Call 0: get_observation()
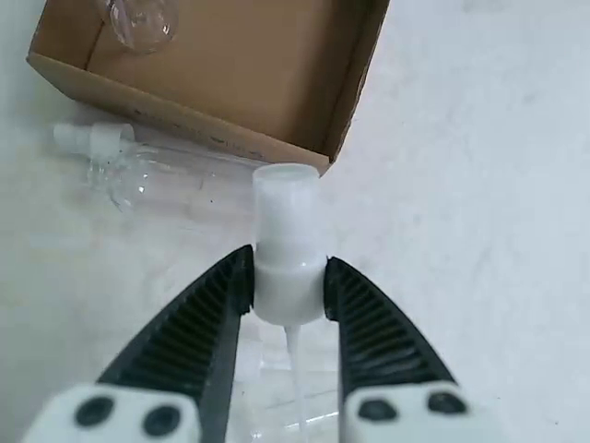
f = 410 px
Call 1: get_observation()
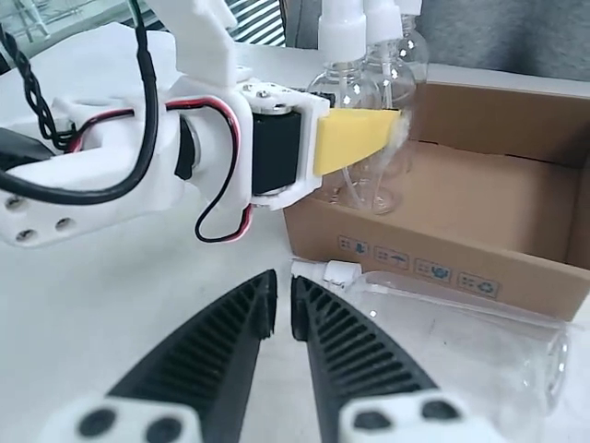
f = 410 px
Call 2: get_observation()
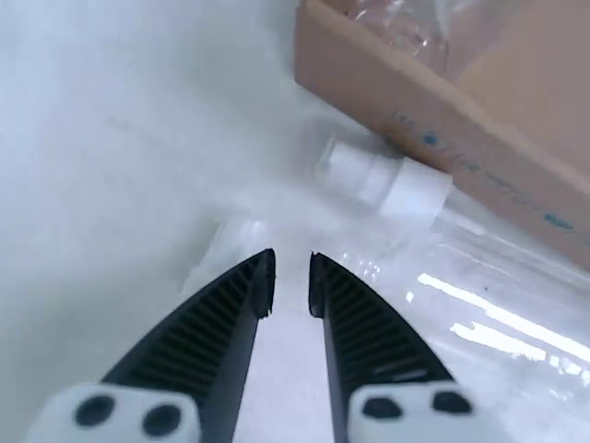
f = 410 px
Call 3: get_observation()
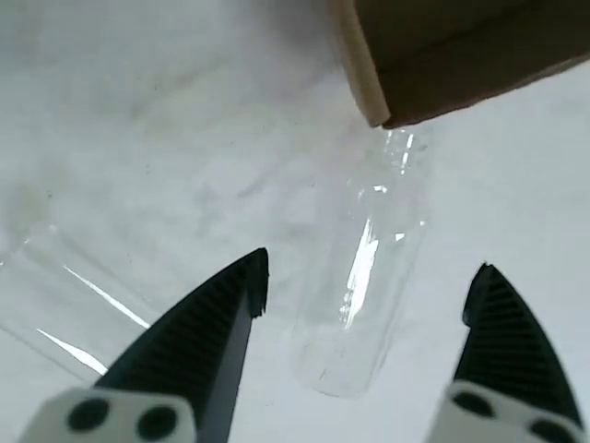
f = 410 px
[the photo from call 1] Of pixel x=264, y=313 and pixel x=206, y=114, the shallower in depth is pixel x=264, y=313.
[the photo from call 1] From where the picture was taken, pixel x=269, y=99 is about 18.8 cm away.
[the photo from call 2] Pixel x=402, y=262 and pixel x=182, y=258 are 10.2 cm apart.
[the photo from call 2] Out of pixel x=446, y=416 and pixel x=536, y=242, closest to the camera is pixel x=446, y=416.
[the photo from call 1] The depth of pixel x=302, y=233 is 28.1 cm.
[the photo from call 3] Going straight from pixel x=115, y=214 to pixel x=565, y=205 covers 21.0 cm.
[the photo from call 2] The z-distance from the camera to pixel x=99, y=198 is 18.8 cm.
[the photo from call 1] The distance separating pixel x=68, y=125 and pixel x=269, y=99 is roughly 8.8 cm.
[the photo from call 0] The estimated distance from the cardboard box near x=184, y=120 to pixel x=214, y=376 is 17.3 cm.
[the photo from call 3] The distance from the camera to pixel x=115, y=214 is 19.3 cm.
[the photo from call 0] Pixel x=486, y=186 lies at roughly 30.8 cm from the camera.
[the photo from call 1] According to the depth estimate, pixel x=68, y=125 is 18.2 cm from the camera.
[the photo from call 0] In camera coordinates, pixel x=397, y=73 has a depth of 30.5 cm.
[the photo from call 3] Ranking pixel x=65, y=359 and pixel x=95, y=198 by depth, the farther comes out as pixel x=65, y=359.
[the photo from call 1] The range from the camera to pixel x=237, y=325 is 10.8 cm.
